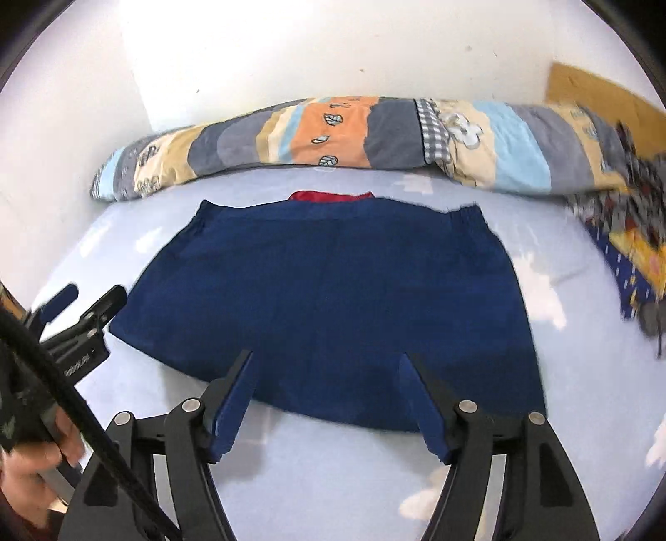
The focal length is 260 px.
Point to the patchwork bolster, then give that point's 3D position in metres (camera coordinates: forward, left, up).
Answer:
[374,137], at (0.456, -0.095, 0.304)

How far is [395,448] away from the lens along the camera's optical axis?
0.192 metres

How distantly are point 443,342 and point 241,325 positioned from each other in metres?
0.229

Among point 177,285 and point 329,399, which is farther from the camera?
point 177,285

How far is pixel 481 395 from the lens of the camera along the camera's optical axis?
198 millimetres

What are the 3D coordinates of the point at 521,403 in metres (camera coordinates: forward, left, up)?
(0.175, -0.186, -0.113)

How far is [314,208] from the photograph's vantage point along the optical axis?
0.399 metres

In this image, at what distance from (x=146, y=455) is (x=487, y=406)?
25.6 cm

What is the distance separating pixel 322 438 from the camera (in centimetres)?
20.7

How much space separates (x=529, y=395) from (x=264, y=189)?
22.74 inches

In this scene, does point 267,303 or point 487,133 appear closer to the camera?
point 267,303

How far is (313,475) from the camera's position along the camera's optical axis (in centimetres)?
18.3

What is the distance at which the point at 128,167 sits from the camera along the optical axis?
60.8 cm

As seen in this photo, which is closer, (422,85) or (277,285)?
(277,285)

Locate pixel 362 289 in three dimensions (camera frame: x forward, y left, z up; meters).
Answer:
(0.296, -0.039, -0.003)

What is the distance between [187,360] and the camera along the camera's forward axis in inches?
10.42

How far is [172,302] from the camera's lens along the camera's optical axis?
0.322 m

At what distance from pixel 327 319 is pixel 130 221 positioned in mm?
704
